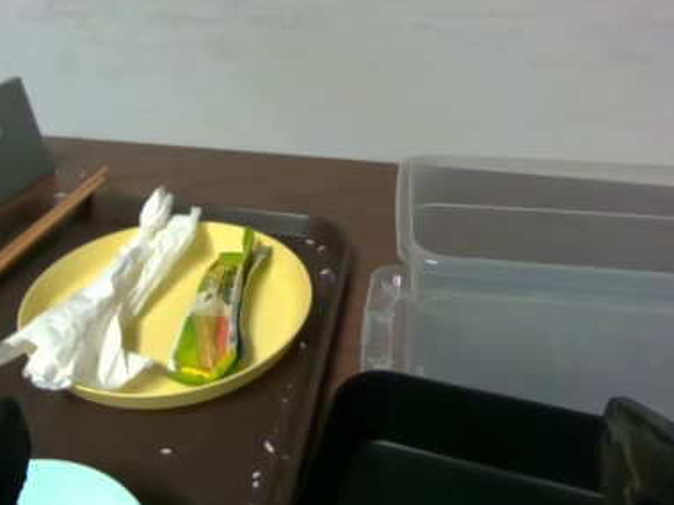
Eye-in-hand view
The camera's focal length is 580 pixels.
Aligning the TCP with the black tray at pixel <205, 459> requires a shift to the left.
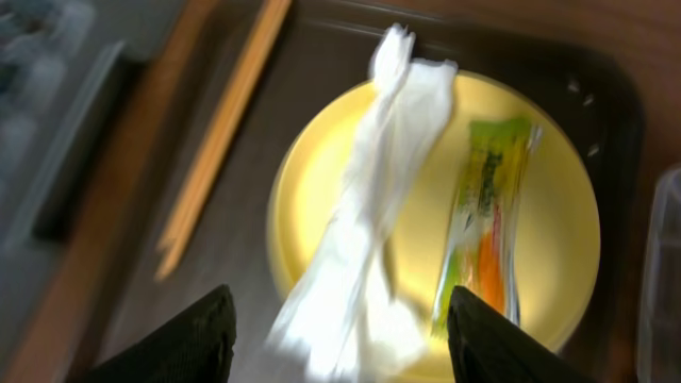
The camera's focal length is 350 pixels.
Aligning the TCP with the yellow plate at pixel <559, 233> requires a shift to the right.
